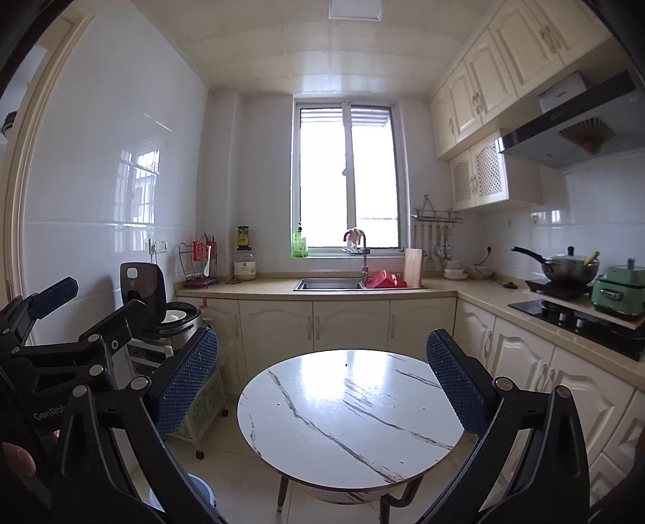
What depth does the camera see point x=383, y=53 at (inches)? Number only.
51.8

Tell me the distance from the viewpoint to point x=477, y=339. Use inches. Number only.
43.8

Point x=246, y=383 — depth (inches)? Number only.
56.5

How far apart, point to point, are point x=246, y=383 and point x=383, y=53 (inches)? Number only.
98.9

How far away from the viewer does point x=519, y=345 sit (inches)? Number only.
29.8

What is the distance between the camera and point x=148, y=130 (inches)? Number only.
40.5

What distance is there between point x=148, y=130 and point x=519, y=345 (inches)? Number only.
84.5

